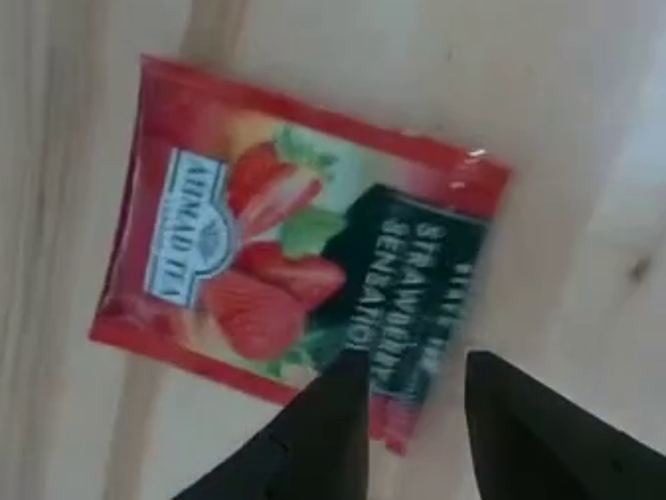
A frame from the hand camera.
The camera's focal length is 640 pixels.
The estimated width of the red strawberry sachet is 2.9 in.
